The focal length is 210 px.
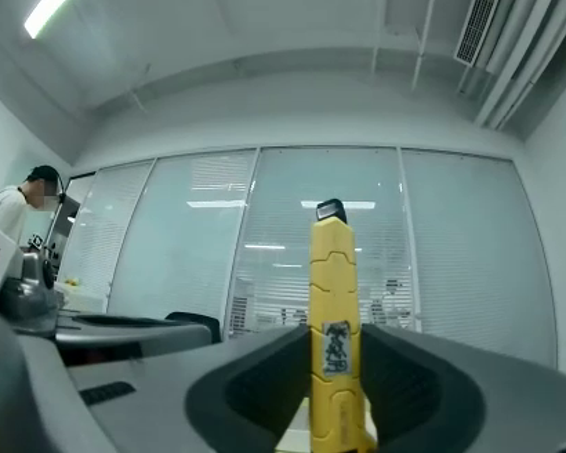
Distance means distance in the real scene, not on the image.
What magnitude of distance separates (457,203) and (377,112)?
3.340ft

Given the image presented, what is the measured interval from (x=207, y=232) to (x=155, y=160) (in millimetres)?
1088

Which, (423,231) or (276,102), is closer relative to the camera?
(423,231)

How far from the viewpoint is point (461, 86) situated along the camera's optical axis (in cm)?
136.3

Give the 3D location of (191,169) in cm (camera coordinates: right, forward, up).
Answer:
(-77.7, 171.6, 46.6)

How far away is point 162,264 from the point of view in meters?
1.410

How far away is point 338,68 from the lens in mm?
1878

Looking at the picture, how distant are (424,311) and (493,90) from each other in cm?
184.3

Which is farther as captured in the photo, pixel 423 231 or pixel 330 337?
pixel 423 231

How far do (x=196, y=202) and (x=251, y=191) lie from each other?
436mm

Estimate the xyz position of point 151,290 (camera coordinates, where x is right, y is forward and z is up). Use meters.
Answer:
(-0.913, 1.353, -0.428)

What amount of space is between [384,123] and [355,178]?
0.625 m

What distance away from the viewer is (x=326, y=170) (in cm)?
138.9

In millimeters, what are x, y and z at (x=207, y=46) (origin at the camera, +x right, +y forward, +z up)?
(-857, 1724, 1768)

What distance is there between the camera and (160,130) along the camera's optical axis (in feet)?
6.865

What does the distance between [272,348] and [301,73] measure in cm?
253.1

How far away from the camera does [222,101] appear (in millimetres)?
2026

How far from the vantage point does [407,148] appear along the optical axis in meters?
1.289

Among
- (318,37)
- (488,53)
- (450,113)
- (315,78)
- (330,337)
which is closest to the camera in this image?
(330,337)

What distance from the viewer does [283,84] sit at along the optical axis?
1.924 metres

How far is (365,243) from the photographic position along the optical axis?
112.9 cm

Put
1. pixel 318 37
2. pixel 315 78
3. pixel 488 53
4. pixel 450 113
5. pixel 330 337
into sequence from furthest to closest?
pixel 315 78 → pixel 318 37 → pixel 450 113 → pixel 488 53 → pixel 330 337

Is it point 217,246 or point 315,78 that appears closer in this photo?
point 217,246
